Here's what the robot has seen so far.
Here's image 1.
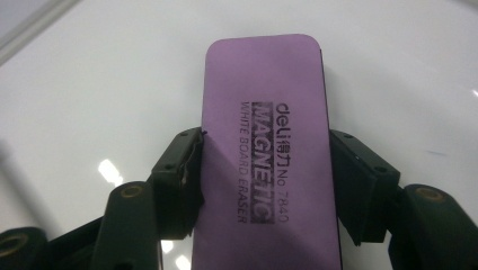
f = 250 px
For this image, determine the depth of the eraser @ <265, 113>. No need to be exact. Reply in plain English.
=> Looks like 9 cm.
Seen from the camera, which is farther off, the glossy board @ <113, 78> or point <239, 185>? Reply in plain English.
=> That would be the glossy board @ <113, 78>.
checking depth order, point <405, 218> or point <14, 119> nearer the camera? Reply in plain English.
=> Point <405, 218> is closer.
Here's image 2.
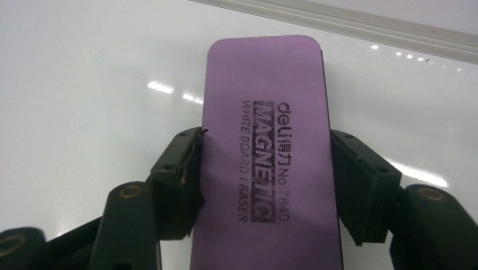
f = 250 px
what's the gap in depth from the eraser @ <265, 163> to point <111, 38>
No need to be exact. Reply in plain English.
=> The gap is 7 cm.
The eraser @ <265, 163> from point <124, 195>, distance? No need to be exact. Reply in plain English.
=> Just about 4 cm.
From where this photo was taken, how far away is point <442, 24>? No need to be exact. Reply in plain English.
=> It's roughly 14 cm from the lens.
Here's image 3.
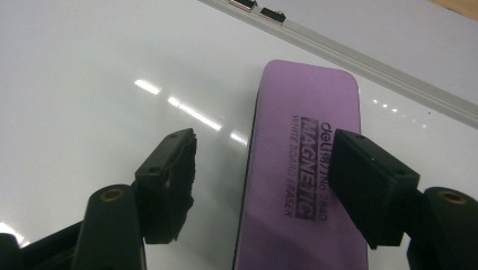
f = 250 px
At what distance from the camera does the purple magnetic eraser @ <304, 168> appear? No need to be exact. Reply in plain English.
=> Approximately 9 cm.
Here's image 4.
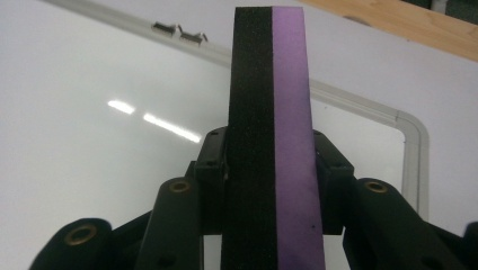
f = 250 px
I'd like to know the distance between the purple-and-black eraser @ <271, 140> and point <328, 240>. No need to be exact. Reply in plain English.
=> That's roughly 10 cm.
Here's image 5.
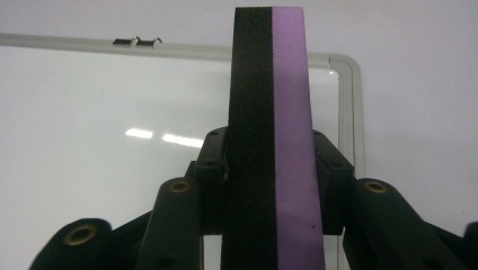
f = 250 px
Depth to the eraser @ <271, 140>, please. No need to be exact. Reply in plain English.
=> Depth: 8 cm.
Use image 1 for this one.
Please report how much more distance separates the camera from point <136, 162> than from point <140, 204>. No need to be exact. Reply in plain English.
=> I'd say 7 cm.
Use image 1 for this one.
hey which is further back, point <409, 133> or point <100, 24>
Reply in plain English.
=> It would be point <100, 24>.
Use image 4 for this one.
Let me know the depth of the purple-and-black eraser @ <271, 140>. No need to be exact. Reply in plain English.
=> About 8 cm.
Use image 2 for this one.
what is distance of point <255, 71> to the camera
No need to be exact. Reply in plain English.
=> It's 9 cm away.
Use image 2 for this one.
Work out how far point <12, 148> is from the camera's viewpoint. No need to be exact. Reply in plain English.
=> Its depth is about 13 cm.
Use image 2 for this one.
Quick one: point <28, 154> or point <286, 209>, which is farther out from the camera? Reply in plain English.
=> Point <28, 154> is the more distant one.
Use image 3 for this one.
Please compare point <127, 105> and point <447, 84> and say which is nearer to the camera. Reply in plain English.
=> Should be point <127, 105>.
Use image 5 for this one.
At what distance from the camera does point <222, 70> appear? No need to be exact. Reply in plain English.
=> 22 cm or so.
